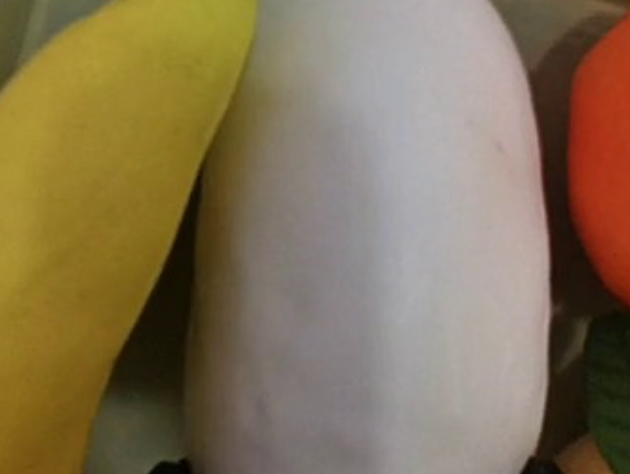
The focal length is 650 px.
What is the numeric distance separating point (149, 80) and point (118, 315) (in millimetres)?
27

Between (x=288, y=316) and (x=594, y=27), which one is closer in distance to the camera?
(x=288, y=316)

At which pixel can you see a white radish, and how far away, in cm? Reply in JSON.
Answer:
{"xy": [368, 288], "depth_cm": 7.6}

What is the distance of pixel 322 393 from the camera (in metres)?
0.077

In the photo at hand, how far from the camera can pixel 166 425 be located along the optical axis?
128mm

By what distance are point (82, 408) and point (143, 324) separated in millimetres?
56

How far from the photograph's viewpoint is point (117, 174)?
6.9 centimetres

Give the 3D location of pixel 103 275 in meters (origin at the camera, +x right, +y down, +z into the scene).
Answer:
(-0.023, 0.004, 0.069)

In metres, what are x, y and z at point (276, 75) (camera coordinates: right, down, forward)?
(-0.005, -0.020, 0.080)

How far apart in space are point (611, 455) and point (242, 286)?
0.204ft

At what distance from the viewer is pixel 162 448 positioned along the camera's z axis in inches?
5.05

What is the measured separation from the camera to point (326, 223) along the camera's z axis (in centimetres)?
7.7

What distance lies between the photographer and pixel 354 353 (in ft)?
0.249

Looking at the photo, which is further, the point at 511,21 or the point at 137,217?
the point at 511,21

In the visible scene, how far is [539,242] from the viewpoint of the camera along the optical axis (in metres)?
0.088

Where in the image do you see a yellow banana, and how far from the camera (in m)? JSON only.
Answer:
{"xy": [18, 326], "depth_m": 0.064}

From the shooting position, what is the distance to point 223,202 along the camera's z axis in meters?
0.084
